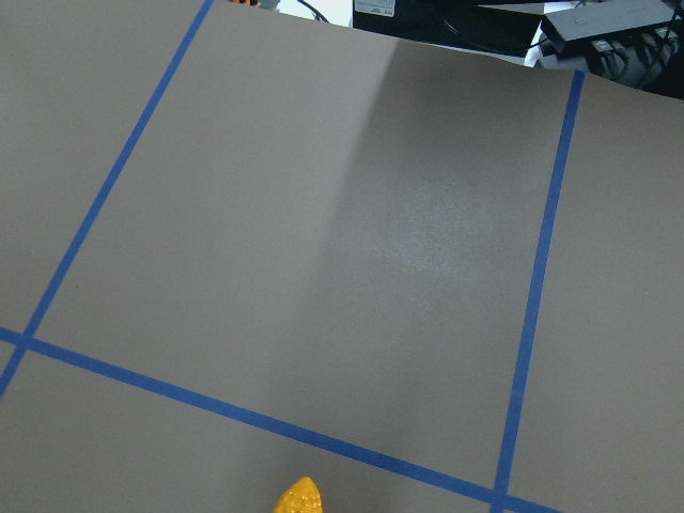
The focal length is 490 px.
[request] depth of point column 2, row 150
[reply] Approximately 482 mm.
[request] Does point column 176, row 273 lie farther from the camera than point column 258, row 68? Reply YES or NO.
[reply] NO.
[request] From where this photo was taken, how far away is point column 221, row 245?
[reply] Approximately 439 mm.
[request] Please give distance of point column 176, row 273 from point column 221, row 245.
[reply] Approximately 45 mm.
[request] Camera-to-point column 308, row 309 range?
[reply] Approximately 417 mm.
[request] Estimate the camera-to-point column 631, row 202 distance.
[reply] Approximately 441 mm.
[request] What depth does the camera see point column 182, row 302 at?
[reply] Approximately 422 mm.
